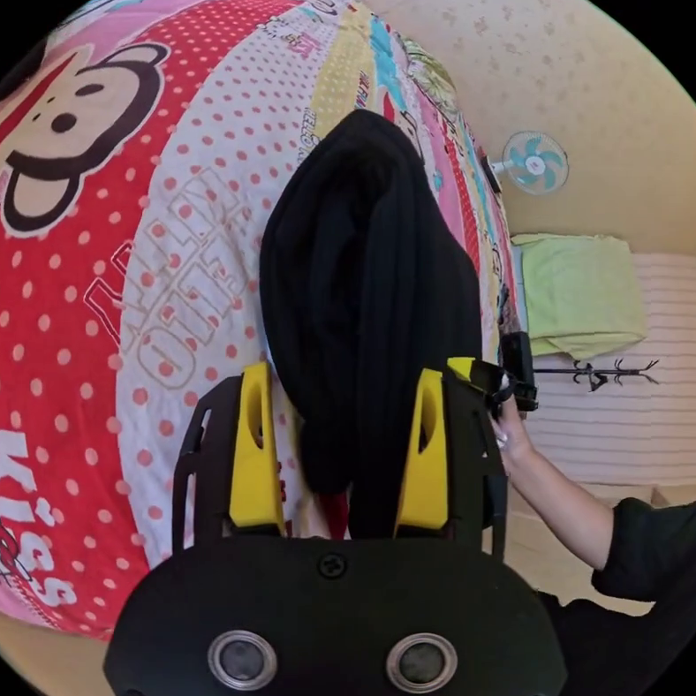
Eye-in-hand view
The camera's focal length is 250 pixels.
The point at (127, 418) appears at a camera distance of 3.5 inches.
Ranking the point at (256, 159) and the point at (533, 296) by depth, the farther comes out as the point at (533, 296).
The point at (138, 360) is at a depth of 3.8 inches.
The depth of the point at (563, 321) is 54.1 inches.
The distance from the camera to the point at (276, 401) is 6.0 inches.
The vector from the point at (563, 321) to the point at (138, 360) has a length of 82.0 inches.
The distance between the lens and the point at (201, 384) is 4.7 inches.
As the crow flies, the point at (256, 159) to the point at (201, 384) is 6.3 inches.
